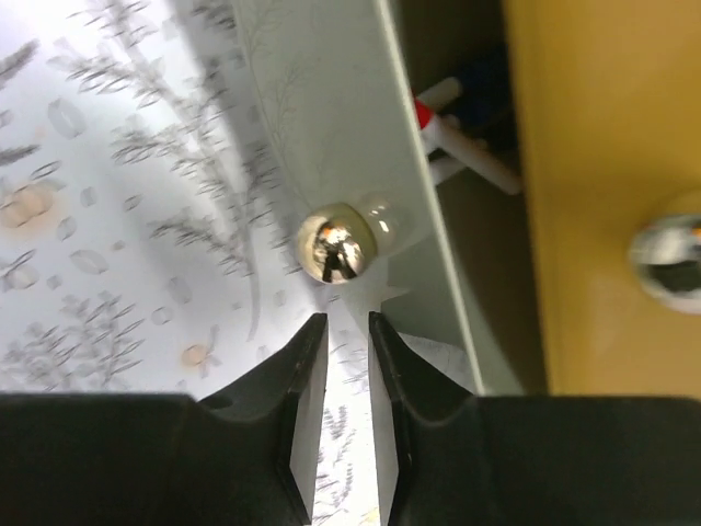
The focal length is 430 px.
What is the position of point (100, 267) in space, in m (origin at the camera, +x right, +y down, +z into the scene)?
(-0.085, 0.000, 0.145)

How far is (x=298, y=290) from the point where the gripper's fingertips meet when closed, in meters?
0.050

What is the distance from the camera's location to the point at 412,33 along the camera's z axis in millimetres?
158

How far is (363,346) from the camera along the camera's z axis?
0.225 metres

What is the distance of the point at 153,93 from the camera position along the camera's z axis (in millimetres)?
140

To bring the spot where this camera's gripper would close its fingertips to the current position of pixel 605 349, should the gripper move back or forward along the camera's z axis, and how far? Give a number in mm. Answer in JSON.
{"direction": "back", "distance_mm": 36}

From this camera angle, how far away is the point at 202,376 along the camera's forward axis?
7.00 inches

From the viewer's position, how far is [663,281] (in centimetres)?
7.5

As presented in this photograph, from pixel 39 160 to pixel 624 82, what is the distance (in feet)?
0.498

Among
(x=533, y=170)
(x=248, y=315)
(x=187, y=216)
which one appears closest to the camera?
(x=533, y=170)

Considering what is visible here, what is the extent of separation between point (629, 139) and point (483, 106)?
0.099m

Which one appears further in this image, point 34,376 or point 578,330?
point 34,376

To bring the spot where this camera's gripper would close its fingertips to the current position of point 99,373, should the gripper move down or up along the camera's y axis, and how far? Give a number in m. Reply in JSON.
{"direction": "down", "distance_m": 0.019}

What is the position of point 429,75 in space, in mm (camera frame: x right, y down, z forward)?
(31, -75, 166)

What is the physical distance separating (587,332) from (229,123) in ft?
0.443

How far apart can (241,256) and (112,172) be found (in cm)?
5.5

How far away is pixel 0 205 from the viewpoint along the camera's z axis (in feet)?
0.412

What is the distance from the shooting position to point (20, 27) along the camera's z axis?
11.8 cm

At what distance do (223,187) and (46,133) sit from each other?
0.056 m

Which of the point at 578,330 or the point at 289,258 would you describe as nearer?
the point at 578,330

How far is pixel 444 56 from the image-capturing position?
0.165 m

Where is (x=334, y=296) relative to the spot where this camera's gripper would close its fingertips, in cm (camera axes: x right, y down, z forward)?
(-0.6, -0.5, 5.7)

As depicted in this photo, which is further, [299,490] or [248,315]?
[248,315]

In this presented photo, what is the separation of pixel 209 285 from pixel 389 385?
10.6 cm

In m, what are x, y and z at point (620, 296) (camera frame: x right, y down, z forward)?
(0.063, 0.007, 0.100)

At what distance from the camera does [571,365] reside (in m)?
0.127

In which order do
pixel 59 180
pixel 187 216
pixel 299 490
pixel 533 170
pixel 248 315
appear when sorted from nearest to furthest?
pixel 299 490 < pixel 533 170 < pixel 59 180 < pixel 187 216 < pixel 248 315
